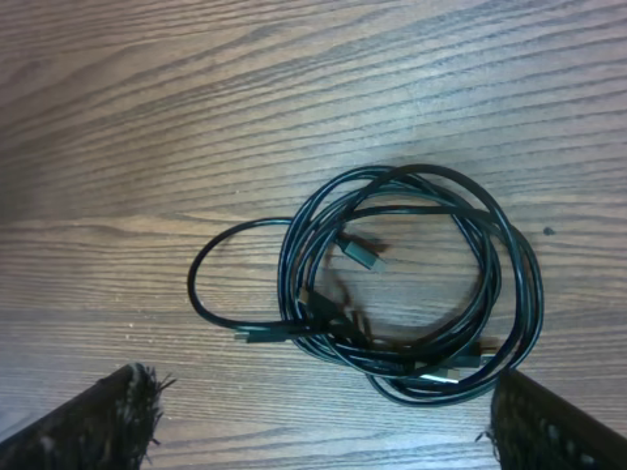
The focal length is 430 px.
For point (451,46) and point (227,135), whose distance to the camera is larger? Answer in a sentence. Ranking point (451,46) and point (227,135) by depth, the farther comes out as point (227,135).
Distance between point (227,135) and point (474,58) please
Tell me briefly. Between point (227,135) and point (474,58), the distance is 6.5 in.
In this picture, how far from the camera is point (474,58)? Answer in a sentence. As far as I can tell, point (474,58) is 9.9 in from the camera.
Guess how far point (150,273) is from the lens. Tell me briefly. The depth at point (150,273) is 12.7 in.
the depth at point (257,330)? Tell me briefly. Point (257,330) has a depth from the camera of 11.8 in.
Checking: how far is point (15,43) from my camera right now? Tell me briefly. From the lens, point (15,43) is about 12.5 in away.
